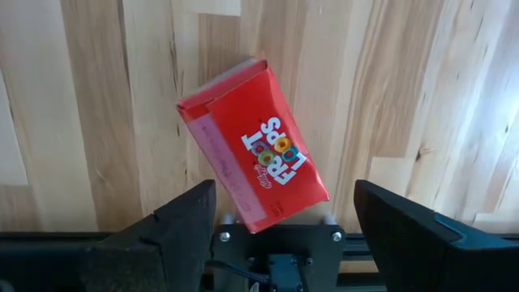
the red box grip opening: 4.0 cm
the red box longest visible dimension: 7.0 cm
the red box camera depth: 11.1 cm
